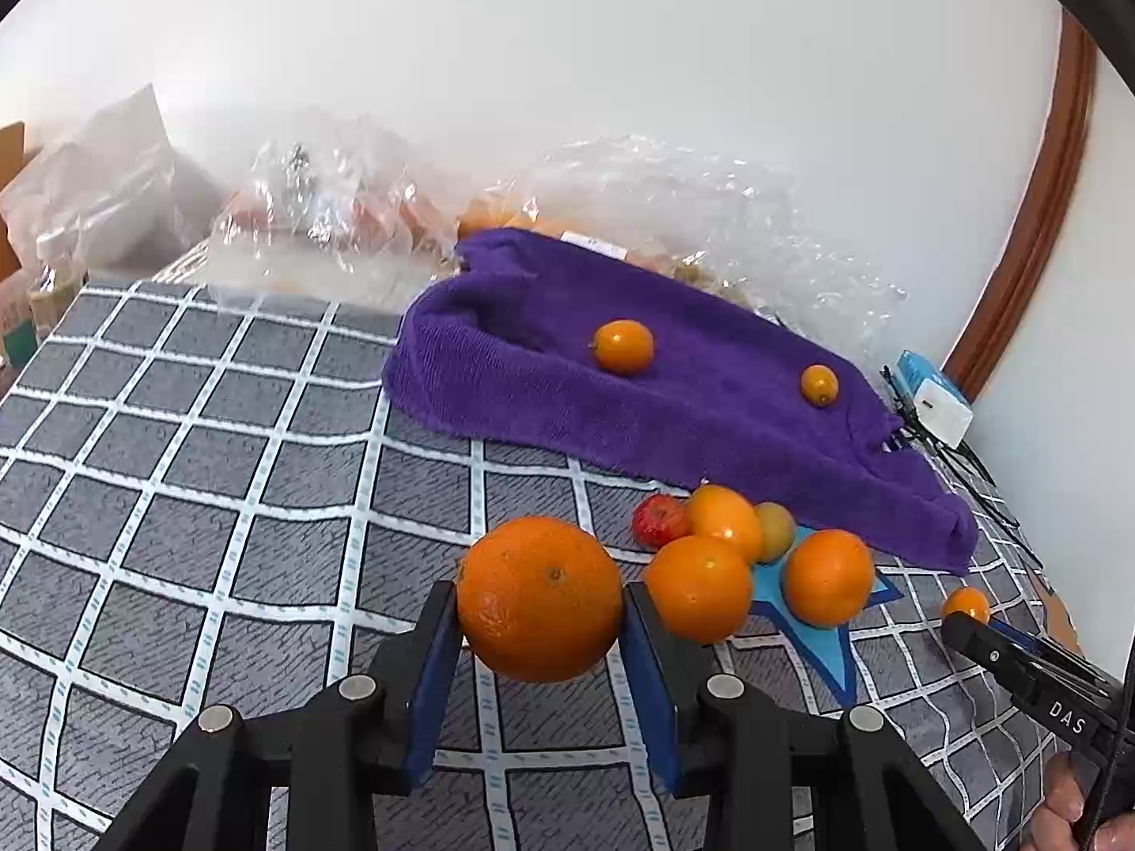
closest between the purple towel at 492,358 and the small oval fruit at 624,344: purple towel
width (the orange at 536,587) (mm): 37
line length the small oval fruit at 624,344 to the orange at 536,587 (mm): 191
